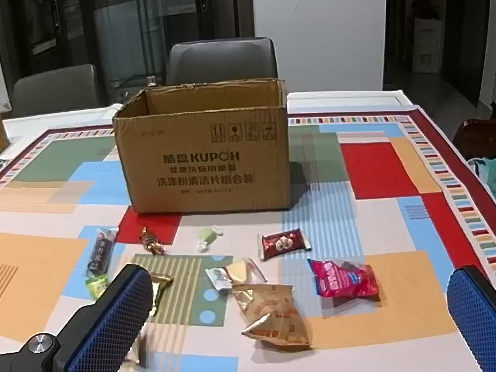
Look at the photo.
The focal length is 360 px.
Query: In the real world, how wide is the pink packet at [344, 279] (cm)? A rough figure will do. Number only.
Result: 4
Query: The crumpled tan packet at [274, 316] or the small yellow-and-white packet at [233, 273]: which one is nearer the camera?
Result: crumpled tan packet
